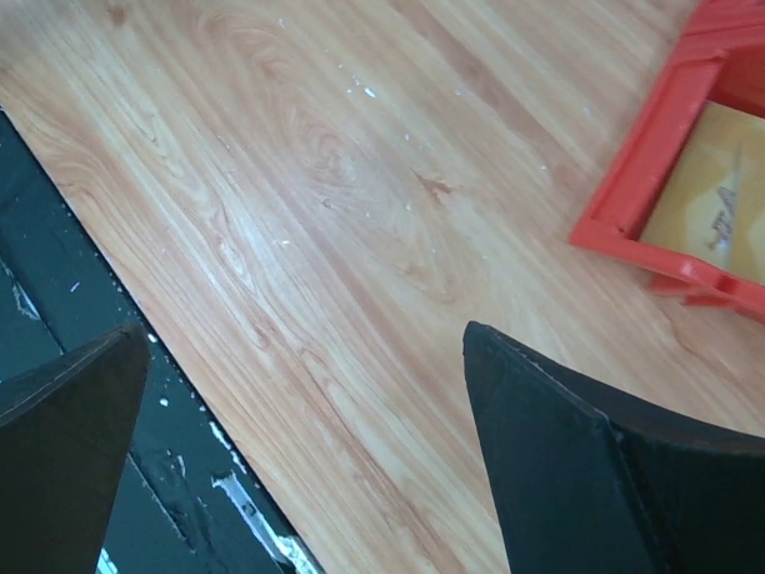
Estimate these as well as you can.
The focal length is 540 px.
[INFO] estimated depth of the tan packet at pixel <743, 214>: 27.8cm
[INFO] measured depth of the red bin at pixel <649, 143>: 26.7cm
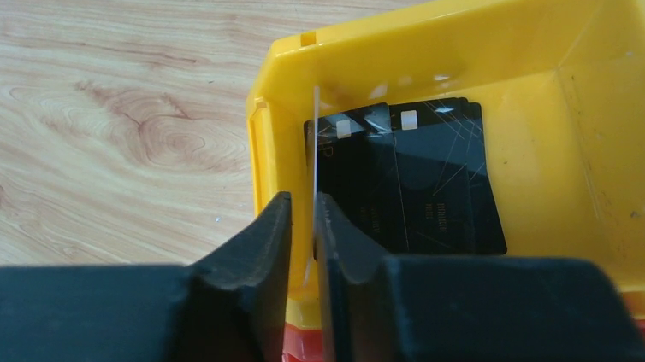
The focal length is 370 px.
[INFO] estimated depth of the thin credit card at pixel <316, 140>: 21.7cm
[INFO] measured depth of the yellow bin at pixel <604, 67>: 14.8cm
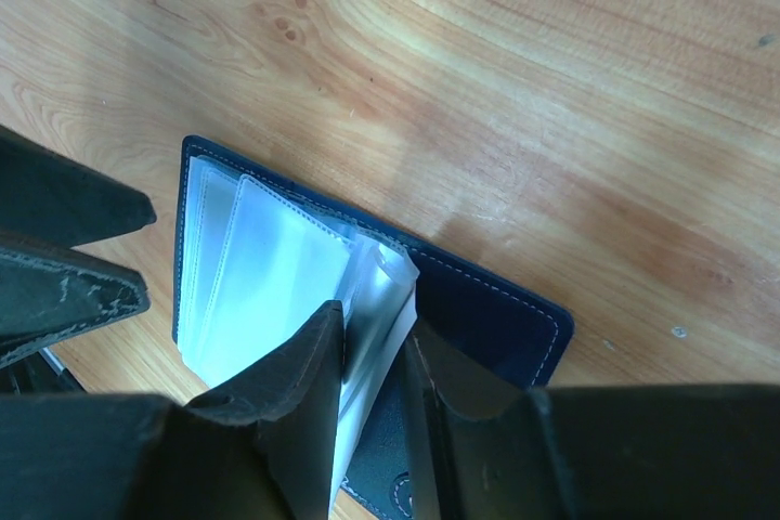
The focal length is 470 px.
[INFO] estimated depth of the plastic sleeves at pixel <277, 271>: 17.0cm
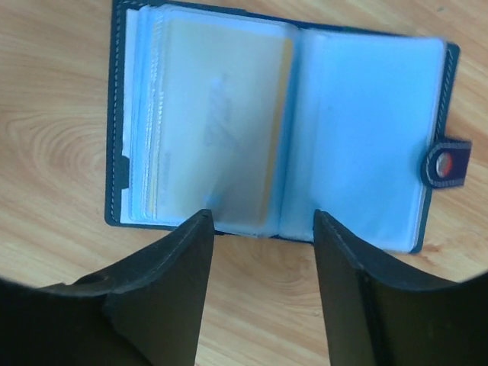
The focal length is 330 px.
[INFO] estimated depth of the card holder at pixel <279, 130>: 14.7cm
